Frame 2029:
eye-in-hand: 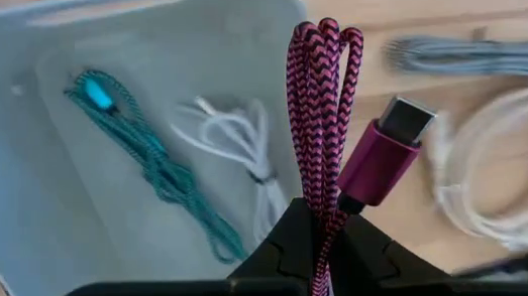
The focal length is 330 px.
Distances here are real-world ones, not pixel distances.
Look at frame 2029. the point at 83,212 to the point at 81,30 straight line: 10.7cm.
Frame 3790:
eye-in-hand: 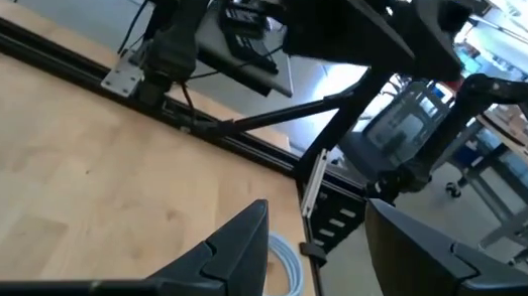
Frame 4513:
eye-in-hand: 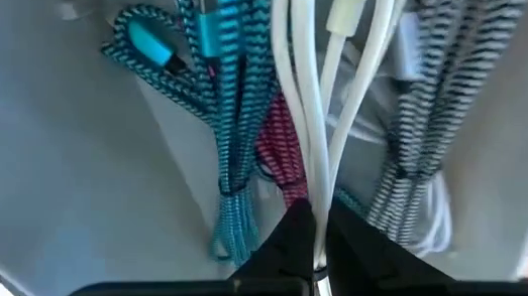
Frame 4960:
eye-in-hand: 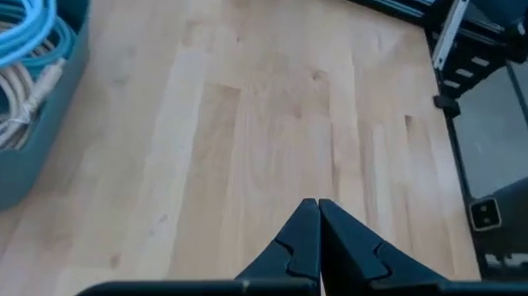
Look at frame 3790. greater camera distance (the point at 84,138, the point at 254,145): The point at 254,145.
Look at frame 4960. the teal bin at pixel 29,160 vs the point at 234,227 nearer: The teal bin at pixel 29,160.
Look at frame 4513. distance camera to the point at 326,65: 9.6cm.
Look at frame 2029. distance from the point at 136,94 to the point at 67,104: 4.0cm.
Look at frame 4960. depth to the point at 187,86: 44.2cm.
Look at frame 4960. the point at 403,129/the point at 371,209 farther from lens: The point at 403,129.
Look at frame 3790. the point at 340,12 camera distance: 17.9cm.
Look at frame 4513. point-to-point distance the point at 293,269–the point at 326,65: 6.0cm.
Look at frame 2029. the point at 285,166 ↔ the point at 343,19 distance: 10.0cm.
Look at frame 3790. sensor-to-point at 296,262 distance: 54.0cm.
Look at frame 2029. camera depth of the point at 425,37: 21.4cm.
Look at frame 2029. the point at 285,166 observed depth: 21.3cm.
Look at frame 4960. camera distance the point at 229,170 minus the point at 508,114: -175.6cm.
